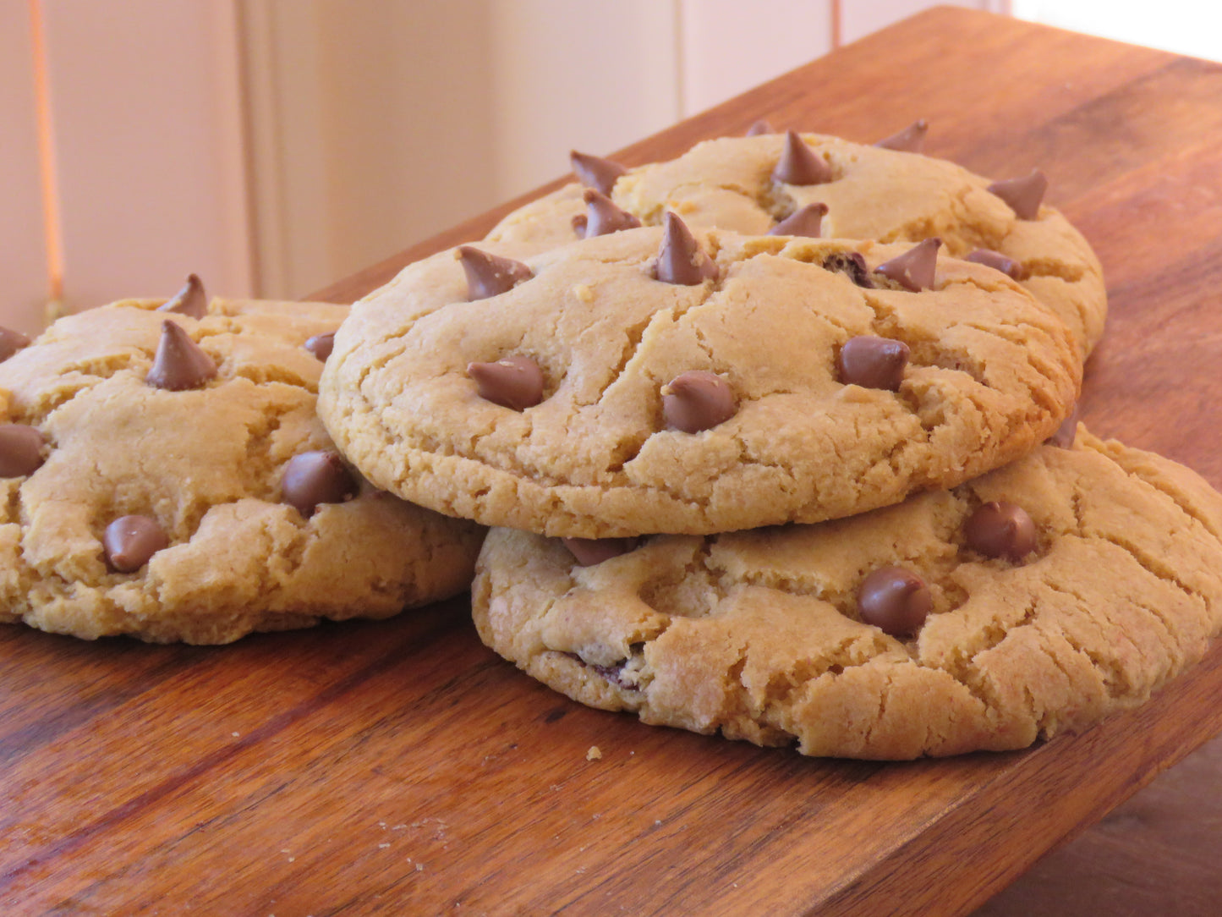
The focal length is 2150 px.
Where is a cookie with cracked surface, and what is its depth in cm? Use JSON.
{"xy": [692, 381], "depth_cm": 26.5}
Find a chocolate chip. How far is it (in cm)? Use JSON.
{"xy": [508, 381], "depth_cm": 27.3}
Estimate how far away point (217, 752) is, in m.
0.27
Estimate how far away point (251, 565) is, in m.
0.28
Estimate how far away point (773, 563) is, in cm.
27.1
